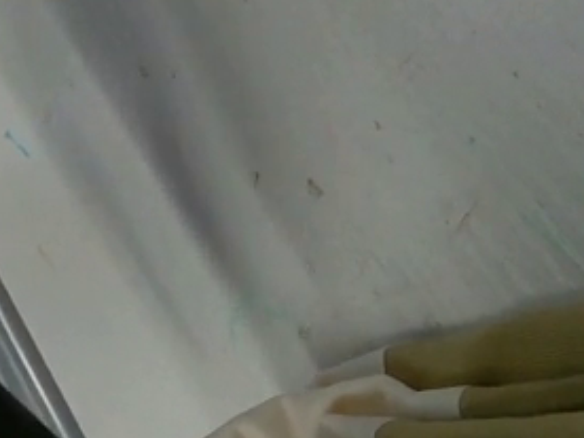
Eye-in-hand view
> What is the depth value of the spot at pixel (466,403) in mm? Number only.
114
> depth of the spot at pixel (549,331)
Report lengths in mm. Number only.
110
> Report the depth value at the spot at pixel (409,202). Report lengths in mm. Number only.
145
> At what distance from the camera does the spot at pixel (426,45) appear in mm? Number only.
122
